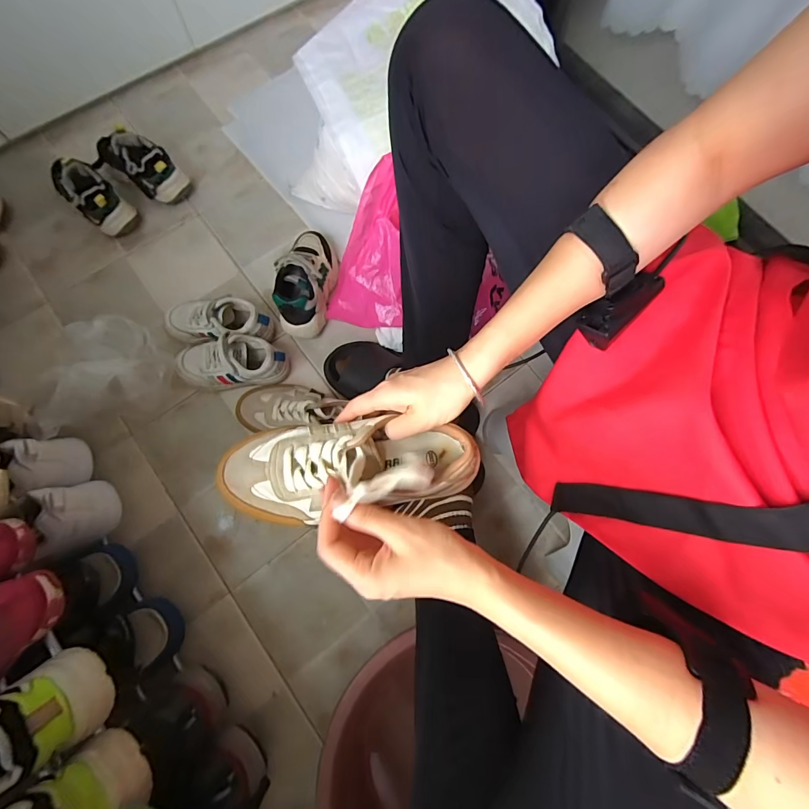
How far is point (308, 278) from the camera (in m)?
0.63
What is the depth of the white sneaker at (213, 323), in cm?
65.5
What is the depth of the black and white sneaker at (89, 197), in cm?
68.4
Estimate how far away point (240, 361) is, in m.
0.60
